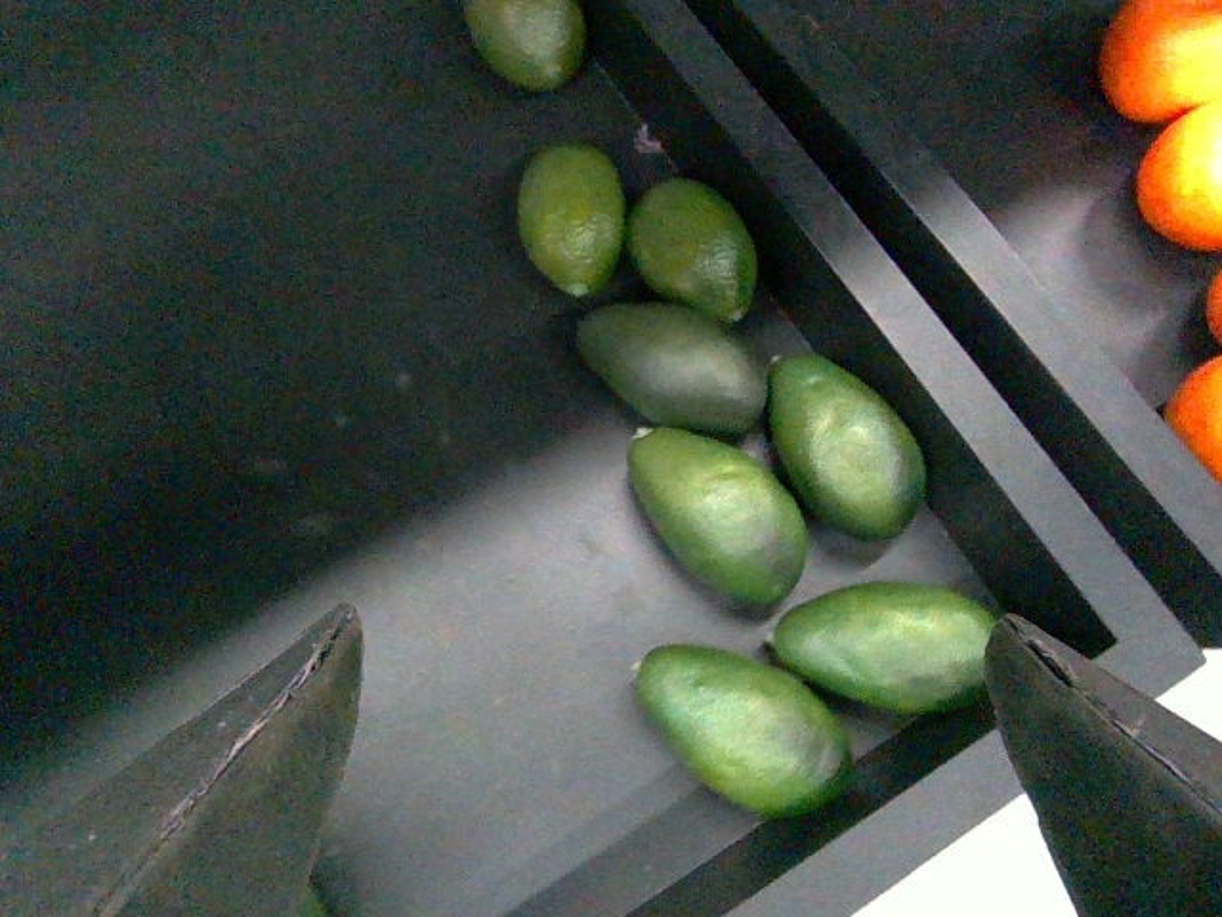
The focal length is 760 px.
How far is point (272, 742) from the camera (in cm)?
7.6
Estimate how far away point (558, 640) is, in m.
0.367
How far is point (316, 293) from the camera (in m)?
0.413
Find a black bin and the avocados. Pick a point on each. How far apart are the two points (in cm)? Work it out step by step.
Black bin: pixel (231, 287), depth ~ 41.6 cm
Avocados: pixel (720, 512), depth ~ 32.6 cm
Difference across the image ~ 28.2 cm
Depth difference = 41.6 - 32.6 = 9.0 cm
Total distance = sqrt(difference across the image**2 + depth difference**2) = sqrt(28.2**2 + 9.0**2) = 29.6 cm
